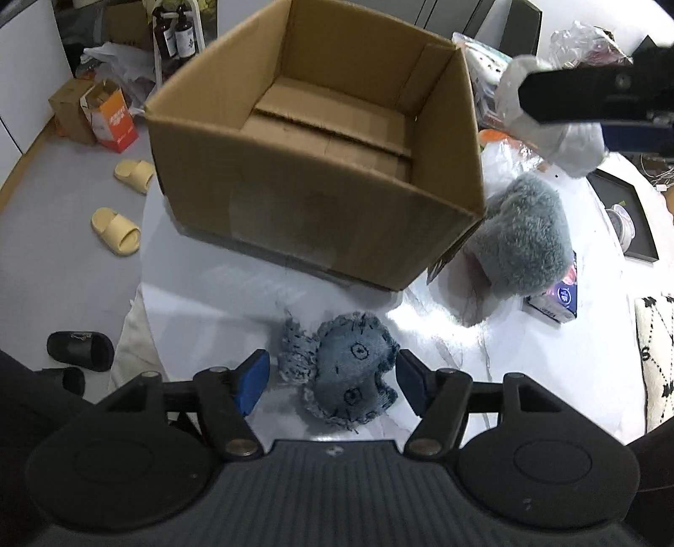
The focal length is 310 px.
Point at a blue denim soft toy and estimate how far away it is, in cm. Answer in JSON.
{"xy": [340, 363], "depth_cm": 15.0}
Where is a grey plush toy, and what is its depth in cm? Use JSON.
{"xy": [520, 245], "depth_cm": 17.1}
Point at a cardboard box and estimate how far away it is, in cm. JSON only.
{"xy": [319, 135], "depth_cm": 24.1}
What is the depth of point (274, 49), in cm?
21.1
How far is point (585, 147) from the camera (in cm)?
8.0
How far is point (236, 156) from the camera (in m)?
0.117
